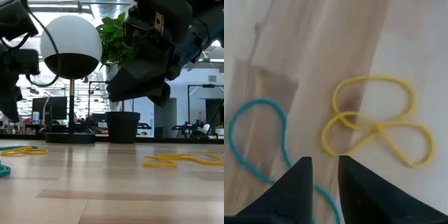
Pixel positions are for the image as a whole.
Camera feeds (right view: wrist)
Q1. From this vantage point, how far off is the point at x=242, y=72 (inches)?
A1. 6.0

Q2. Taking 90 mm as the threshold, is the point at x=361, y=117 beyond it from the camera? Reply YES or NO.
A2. YES

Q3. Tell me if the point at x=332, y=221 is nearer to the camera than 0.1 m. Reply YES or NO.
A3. NO

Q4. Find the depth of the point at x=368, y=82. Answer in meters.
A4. 0.182

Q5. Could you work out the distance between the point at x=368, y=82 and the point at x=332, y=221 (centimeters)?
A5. 9.3

